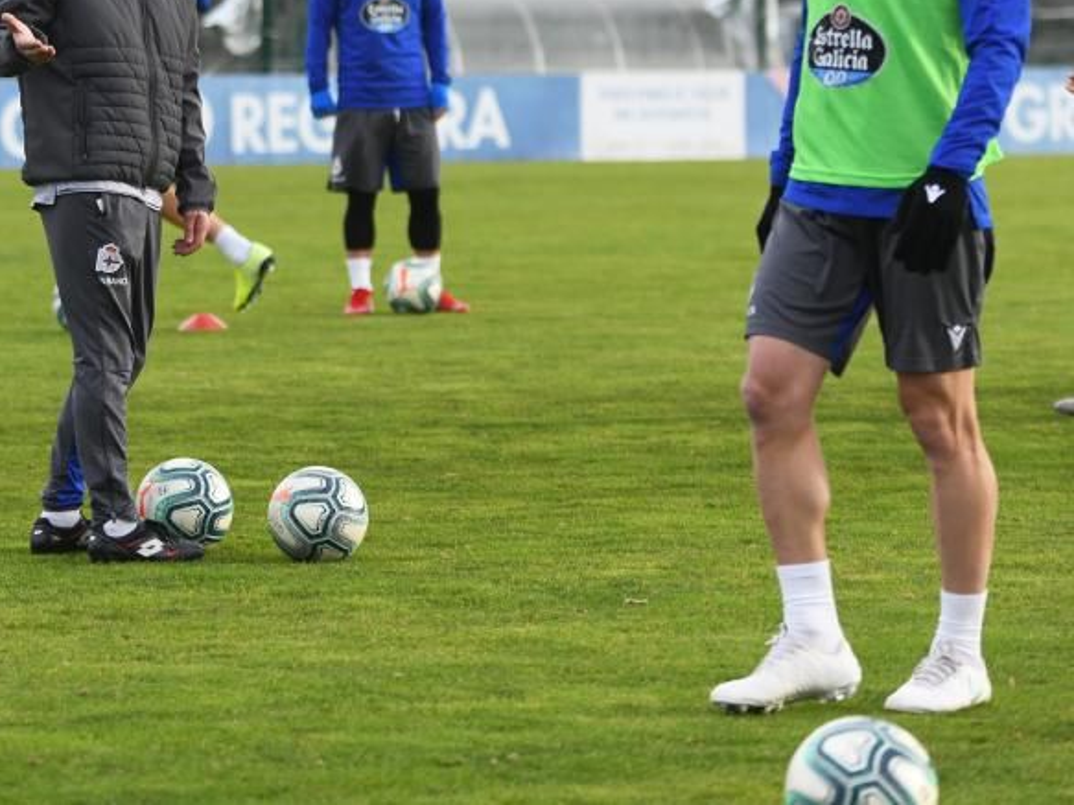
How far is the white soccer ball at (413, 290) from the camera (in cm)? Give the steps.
Endpoints: (385, 287), (442, 287)
Physical size ≈ 29.2 cm
Apparent size = 442 - 385 = 57 px
Focal length ≈ 6160 px
Distance = focal length × physical size / apparent size = 6160 × 29.2 / 57 = 3155.6 cm
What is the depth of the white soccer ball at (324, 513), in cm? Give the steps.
Endpoints: (266, 515), (370, 515)
Physical size ≈ 28.2 cm
Apparent size = 370 - 266 = 104 px
Distance = focal length × physical size / apparent size = 6160 × 28.2 / 104 = 1670.3 cm
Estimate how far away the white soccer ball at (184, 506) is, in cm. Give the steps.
Endpoints: (135, 500), (233, 500)
Physical size ≈ 27.4 cm
Apparent size = 233 - 135 = 98 px
Distance = focal length × physical size / apparent size = 6160 × 27.4 / 98 = 1722.3 cm
